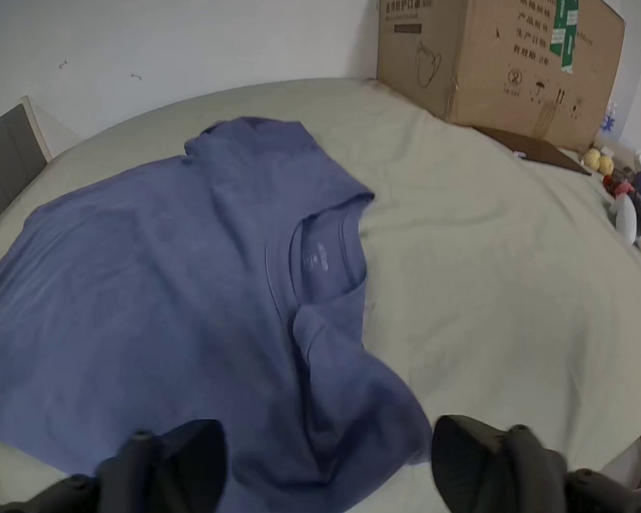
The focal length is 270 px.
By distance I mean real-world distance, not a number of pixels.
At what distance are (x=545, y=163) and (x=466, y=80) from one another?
0.23 meters

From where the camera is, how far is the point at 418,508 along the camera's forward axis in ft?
0.32

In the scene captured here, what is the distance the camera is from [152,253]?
23.7 cm

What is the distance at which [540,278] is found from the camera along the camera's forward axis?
0.20 m

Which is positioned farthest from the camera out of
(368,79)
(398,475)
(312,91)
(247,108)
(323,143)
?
(368,79)

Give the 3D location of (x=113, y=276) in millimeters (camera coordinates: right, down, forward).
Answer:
(-234, 14, 255)

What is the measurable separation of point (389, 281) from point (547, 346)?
0.14 meters

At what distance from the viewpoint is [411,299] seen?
0.20 meters

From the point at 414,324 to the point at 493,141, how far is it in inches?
18.92

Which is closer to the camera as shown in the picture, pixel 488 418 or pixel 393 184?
pixel 488 418

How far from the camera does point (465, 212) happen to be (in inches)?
10.75

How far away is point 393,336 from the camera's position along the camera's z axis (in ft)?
0.58

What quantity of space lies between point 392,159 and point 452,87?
1.027 feet

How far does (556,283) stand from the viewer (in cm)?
20.0

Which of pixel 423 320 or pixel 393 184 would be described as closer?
pixel 423 320

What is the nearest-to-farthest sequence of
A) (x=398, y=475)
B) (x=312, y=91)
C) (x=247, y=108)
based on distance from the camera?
(x=398, y=475)
(x=247, y=108)
(x=312, y=91)

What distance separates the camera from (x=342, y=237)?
23.4 cm

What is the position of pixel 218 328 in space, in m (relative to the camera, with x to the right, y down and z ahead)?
(-0.077, 0.052, 0.192)

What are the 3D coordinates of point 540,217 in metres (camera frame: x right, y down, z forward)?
(0.276, -0.060, 0.274)

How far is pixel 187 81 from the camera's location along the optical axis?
2.805 ft

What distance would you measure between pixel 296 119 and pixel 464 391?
1.698ft

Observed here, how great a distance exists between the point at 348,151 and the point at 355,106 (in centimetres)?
26.2

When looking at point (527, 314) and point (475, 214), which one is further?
point (475, 214)
